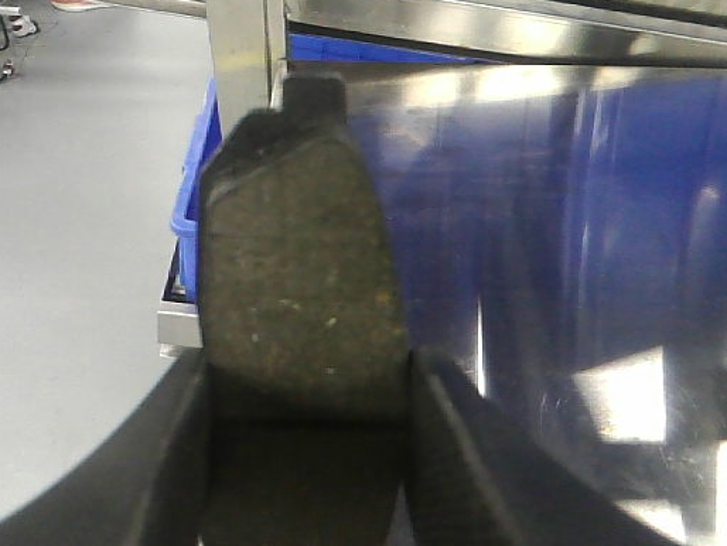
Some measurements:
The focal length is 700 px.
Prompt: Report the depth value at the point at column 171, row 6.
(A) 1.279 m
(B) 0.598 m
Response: B

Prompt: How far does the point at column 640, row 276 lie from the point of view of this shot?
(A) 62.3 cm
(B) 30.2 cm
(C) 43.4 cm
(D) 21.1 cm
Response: C

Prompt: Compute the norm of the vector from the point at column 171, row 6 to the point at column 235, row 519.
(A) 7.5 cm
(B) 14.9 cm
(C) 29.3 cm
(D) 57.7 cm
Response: D

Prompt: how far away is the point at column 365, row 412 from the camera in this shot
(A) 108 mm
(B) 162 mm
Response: A

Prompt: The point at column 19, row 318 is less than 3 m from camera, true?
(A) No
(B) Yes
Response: B

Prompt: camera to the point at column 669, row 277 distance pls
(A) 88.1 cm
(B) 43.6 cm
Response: B

